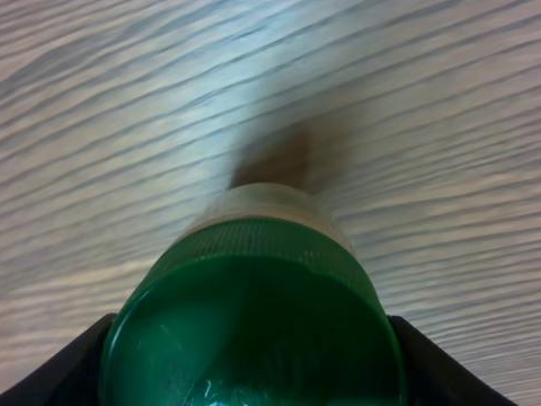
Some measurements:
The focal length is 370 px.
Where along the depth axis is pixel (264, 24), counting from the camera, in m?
0.171

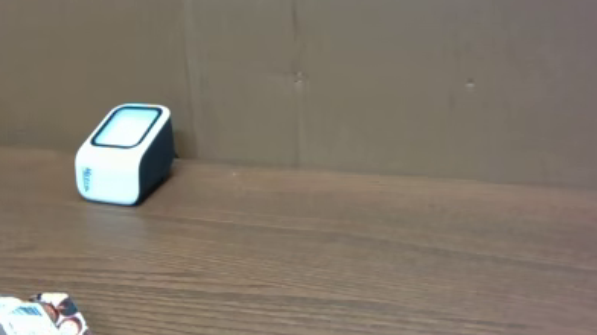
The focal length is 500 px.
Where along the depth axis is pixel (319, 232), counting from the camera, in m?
0.509

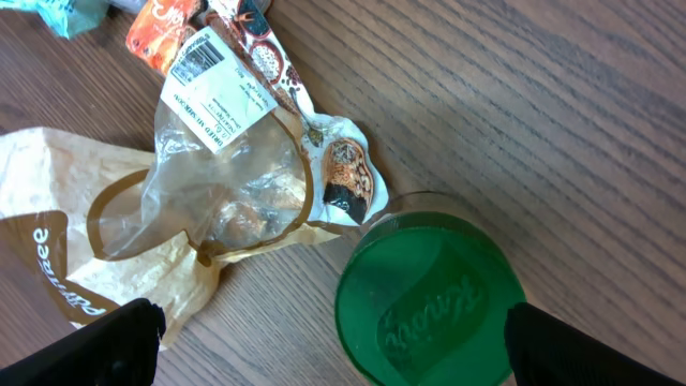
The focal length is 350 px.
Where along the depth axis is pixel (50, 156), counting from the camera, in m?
0.171

